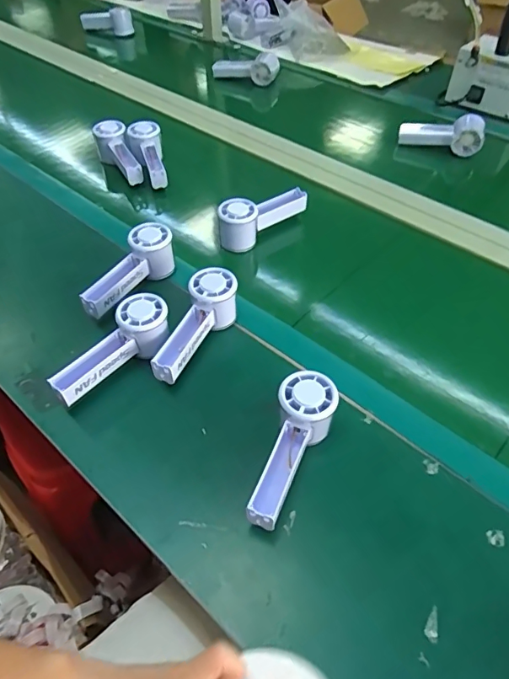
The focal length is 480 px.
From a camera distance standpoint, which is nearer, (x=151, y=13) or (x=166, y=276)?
(x=166, y=276)

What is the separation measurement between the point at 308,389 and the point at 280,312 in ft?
0.606

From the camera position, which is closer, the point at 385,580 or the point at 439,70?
the point at 385,580

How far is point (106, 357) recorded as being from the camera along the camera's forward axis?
53.3 cm

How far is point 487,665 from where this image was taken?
1.222ft

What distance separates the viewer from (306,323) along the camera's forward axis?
632 mm

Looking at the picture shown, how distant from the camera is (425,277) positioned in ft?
2.178

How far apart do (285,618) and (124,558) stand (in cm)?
78.5

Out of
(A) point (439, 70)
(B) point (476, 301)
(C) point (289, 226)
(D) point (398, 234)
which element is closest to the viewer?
(B) point (476, 301)

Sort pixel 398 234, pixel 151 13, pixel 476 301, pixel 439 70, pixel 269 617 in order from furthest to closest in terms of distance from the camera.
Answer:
pixel 151 13 > pixel 439 70 > pixel 398 234 > pixel 476 301 > pixel 269 617

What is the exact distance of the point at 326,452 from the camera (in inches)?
19.41

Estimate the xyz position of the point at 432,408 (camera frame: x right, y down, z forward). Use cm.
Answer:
(20.7, 8.0, 55.9)

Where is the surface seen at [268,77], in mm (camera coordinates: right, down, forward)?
(33, -631, 1154)

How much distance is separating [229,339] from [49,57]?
1.296 m

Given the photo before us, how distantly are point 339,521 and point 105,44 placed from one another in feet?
5.095

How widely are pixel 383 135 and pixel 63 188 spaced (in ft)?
2.435

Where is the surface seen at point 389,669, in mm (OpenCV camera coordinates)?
(107, 261, 379)

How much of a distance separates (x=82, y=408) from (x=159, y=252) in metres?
0.230

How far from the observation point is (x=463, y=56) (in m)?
1.008

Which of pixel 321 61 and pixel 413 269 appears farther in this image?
pixel 321 61

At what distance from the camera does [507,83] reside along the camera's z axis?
995 mm

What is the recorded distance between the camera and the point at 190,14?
4.922ft

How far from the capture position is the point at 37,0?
1.967m
